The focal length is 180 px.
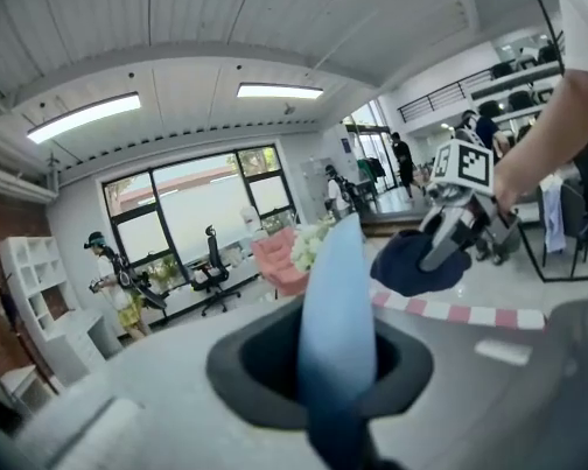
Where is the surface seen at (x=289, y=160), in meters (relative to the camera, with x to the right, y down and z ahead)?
(-0.107, -1.691, 3.770)

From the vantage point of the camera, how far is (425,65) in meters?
1.62

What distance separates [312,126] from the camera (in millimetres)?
3970

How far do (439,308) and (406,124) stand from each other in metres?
4.95

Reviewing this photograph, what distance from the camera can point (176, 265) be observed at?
2898 millimetres

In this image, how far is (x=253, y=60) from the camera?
1.29 metres

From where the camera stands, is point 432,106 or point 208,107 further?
point 432,106

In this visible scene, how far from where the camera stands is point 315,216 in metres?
3.76

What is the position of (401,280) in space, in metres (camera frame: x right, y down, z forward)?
(0.162, 0.074, 0.241)

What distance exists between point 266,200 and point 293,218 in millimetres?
745

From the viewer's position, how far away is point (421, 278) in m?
0.23

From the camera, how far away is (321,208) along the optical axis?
147.47 inches

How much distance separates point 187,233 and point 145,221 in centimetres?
79.6

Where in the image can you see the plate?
(335, 324)

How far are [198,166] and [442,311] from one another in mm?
3826

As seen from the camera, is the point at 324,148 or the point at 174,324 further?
the point at 324,148

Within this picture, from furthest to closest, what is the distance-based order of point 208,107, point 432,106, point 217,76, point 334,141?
point 334,141 > point 432,106 > point 208,107 > point 217,76

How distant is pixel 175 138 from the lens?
2505mm
